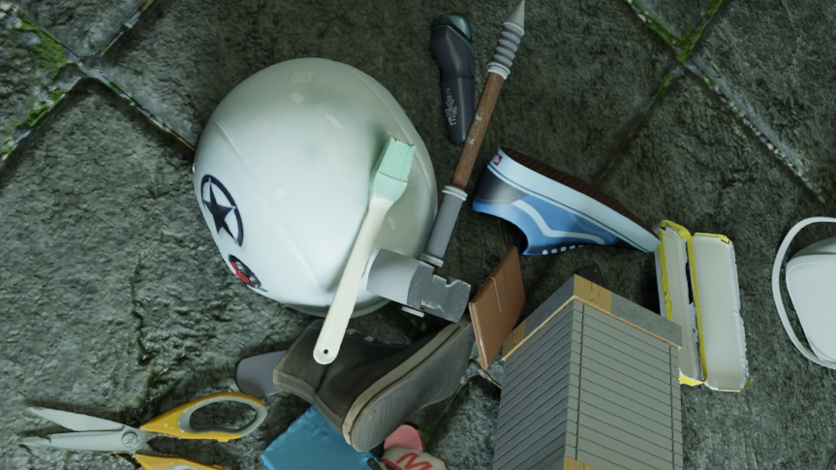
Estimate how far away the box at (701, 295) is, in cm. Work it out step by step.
Edge pixels: (687, 229), (707, 388)
Real span ≈ 19.5 cm
Span in pixels = √((707 - 687)² + (388 - 229)²) = 160 px
Focal length ≈ 890 px
Depth = focal length · real span / span in pixels = 890 · 19.5 / 160 = 108.5 cm
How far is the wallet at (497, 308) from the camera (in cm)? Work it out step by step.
Edge pixels: (515, 247), (486, 370)
Real span ≈ 13.8 cm
Span in pixels = √((515 - 486)² + (370 - 247)²) = 126 px
Depth = focal length · real span / span in pixels = 890 · 13.8 / 126 = 97.5 cm
